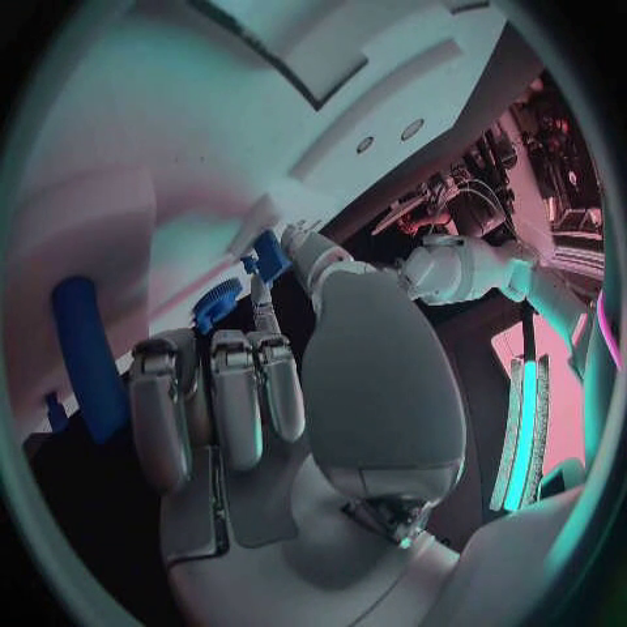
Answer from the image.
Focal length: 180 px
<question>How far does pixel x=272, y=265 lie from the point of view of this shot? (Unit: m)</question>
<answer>Approximately 0.119 m</answer>
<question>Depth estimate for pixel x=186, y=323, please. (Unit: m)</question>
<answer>Approximately 0.191 m</answer>
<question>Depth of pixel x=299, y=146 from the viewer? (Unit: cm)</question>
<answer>Approximately 7.4 cm</answer>
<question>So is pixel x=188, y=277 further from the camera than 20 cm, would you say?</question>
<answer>No</answer>
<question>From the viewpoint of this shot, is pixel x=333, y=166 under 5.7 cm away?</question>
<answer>No</answer>
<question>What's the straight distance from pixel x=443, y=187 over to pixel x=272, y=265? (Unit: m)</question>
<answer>Approximately 1.330 m</answer>
